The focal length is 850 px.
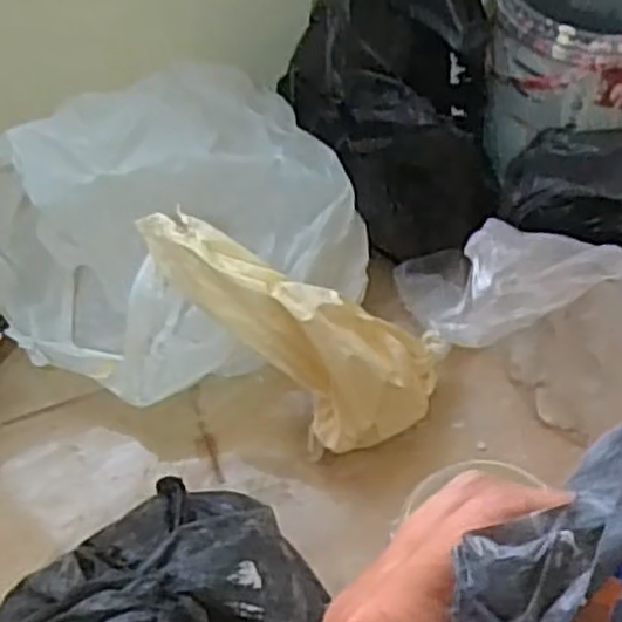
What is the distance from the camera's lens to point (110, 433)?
0.763 m

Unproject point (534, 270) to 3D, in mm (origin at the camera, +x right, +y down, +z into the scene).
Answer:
(130, -24, 493)

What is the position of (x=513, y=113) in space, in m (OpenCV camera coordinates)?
(0.201, -0.196, 0.860)

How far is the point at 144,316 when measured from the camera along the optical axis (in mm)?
690

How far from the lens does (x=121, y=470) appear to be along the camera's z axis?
725 mm

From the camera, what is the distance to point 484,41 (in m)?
0.862

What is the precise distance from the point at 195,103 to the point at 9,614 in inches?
18.03

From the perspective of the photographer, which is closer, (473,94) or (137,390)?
(137,390)

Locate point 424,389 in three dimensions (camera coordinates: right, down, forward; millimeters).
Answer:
(94, 65, 697)

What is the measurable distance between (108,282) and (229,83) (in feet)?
0.818

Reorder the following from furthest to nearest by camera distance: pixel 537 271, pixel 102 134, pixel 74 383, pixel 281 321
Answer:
pixel 74 383, pixel 102 134, pixel 281 321, pixel 537 271

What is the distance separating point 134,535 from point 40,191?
0.284 m

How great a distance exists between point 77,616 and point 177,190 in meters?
0.369

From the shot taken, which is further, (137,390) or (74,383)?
(74,383)

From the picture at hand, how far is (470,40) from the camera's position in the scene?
2.822 ft

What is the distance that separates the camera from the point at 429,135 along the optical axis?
728 millimetres

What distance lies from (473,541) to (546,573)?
0.72 inches

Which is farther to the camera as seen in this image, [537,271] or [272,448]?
[272,448]

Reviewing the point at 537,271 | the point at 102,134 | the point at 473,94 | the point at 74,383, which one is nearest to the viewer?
the point at 537,271

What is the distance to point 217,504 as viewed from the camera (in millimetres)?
607

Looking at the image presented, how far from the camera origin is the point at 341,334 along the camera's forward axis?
0.644 metres

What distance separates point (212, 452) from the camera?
2.439 feet

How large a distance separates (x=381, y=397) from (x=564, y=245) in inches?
8.20
